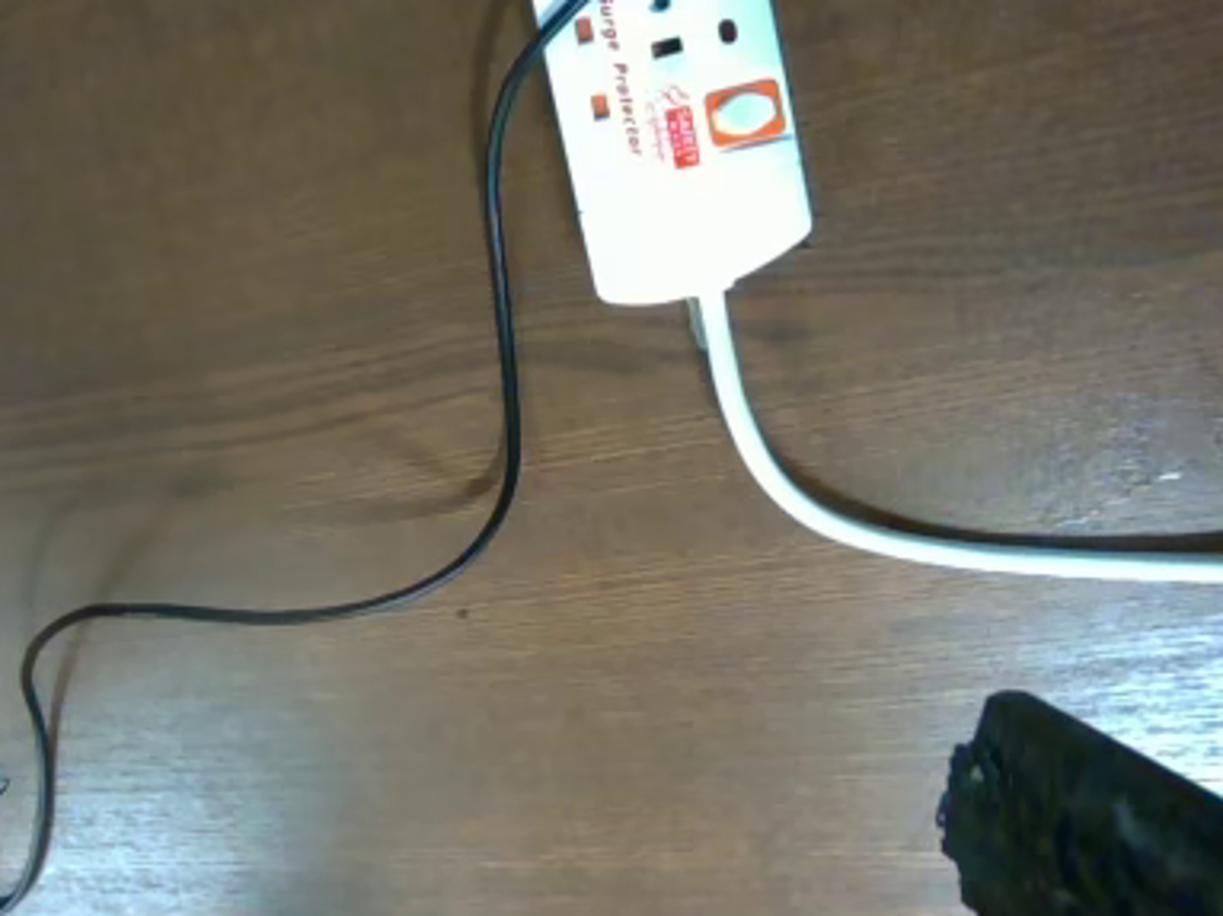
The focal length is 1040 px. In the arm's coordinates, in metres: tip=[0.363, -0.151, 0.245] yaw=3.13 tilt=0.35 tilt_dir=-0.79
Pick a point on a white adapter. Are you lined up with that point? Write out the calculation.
White adapter: pixel (662, 65)
Where the gripper would land: (682, 326)
Gap right in the picture ≈ -0.007 m
Gap up in the picture ≈ 0.079 m
Picture right, in the arm's axes = (cos(yaw), sin(yaw)) = (cos(3.13), sin(3.13)) = (-1.000, 0.012)
Picture up, in the arm's axes = (-sin(yaw), cos(yaw)) = (-0.012, -1.000)
Move = gap right · picture right + gap up · picture up = -0.007 · (-1.000, 0.012) + 0.079 · (-0.012, -1.000) = (0.006, -0.079) m
Target = tip + move = (0.363, -0.151) + (0.006, -0.079) = (0.369, -0.230) m
Distance to move = √(0.006² + (-0.079)²) = 0.079 m
Lined up (within 0.02 m)? 0.079 ≥ 0.02, so no
